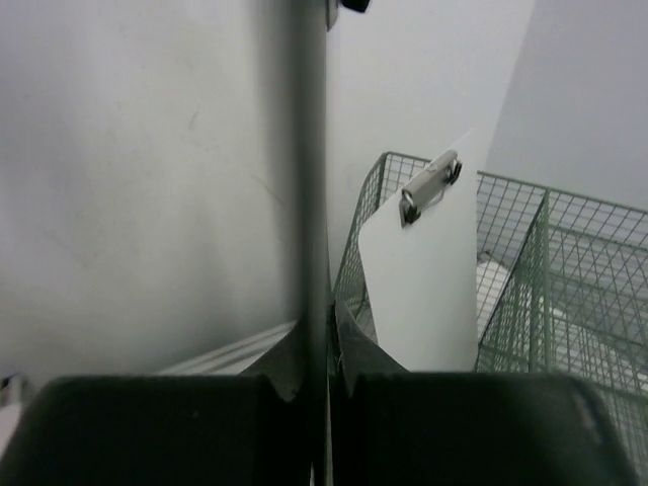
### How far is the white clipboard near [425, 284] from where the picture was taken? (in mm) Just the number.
346

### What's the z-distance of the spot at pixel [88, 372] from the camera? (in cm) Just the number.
56.0

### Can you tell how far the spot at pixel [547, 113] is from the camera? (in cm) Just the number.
61.3

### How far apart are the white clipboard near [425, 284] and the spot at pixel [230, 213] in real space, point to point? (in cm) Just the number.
29.8

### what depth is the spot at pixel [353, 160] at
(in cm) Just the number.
58.7

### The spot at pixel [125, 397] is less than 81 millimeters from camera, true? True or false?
True

